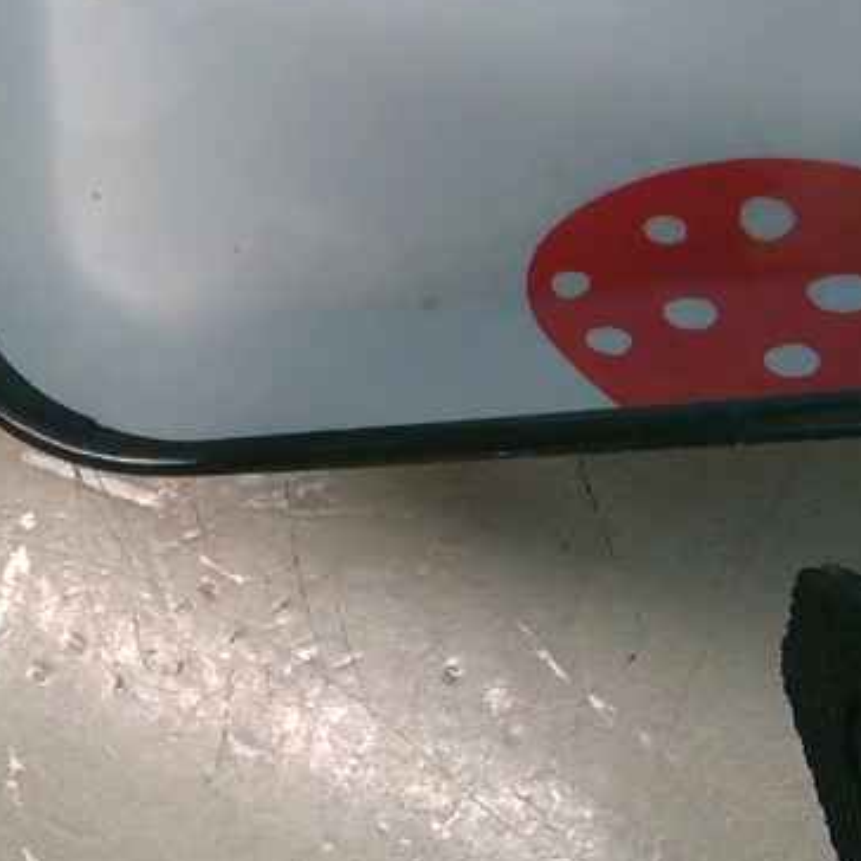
Q1. Compute the distance along the gripper's forward axis from the finger tips to the tray seen at (372, 102). (in m) Answer in JSON.
A1. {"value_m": 0.076}

Q2. In the image from the wrist camera, what shift lines the gripper up on the tray seen at (372, 102)? (in m) Answer in JSON. Use signs: + is right and up.
A2. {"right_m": 0.001, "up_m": 0.033}

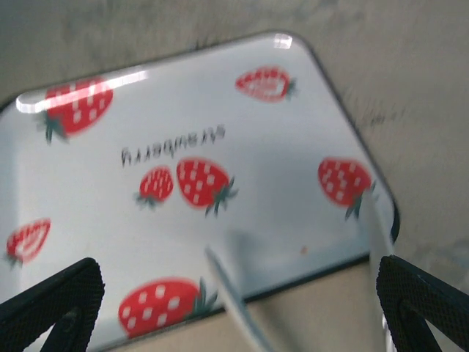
Q3. Compute the distance along the gripper's forward axis from the finger tips to the tray seen at (225, 147). (in m) Answer in JSON.
A3. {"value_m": 0.203}

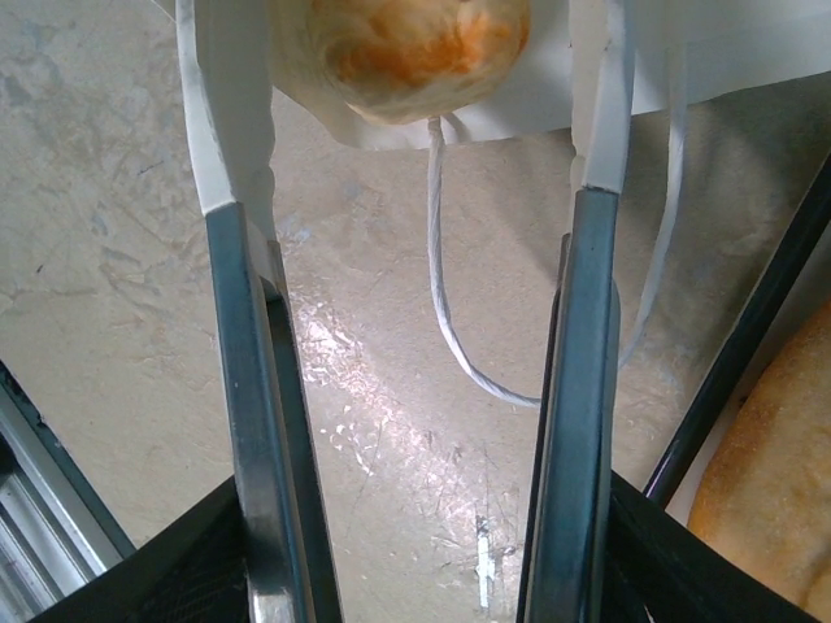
Q4. Compute the distance along the gripper's forward axis from the finger tips to the small bread roll seen at (762, 499). (in m) Answer in JSON.
A4. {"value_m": 0.028}

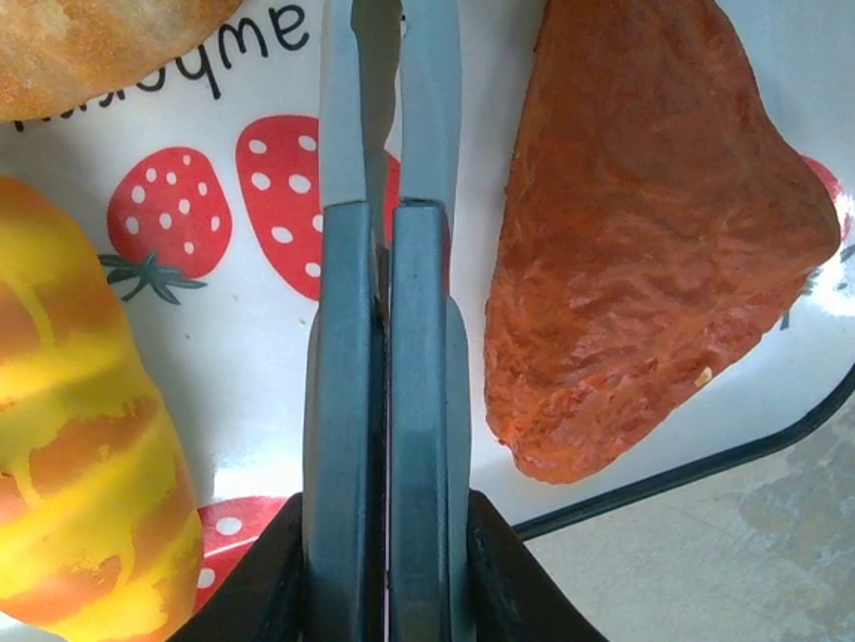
Q5. Compute the distance along the gripper's forward axis from the finger tips to the white strawberry-print tray seen at (185, 170). (in m) Answer in JSON.
A5. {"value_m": 0.086}

